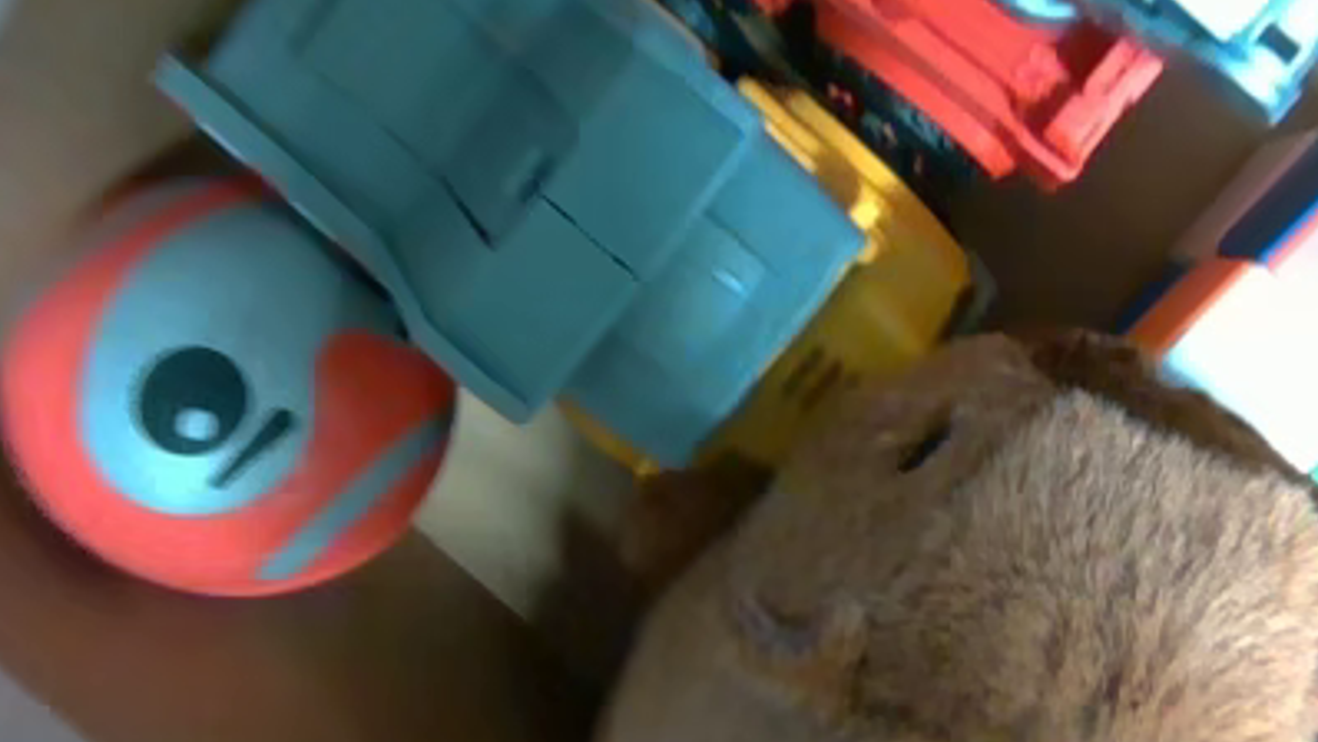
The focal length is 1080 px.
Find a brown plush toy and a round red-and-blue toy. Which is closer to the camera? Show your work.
Brown plush toy: pixel (998, 624), depth ≈ 10.9 cm
Round red-and-blue toy: pixel (220, 392), depth ≈ 13.2 cm
Compare the depths: 10.9 < 13.2
Closer to the camera: brown plush toy
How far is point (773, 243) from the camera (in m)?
0.127
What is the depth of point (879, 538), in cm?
11.5
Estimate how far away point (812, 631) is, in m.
0.113
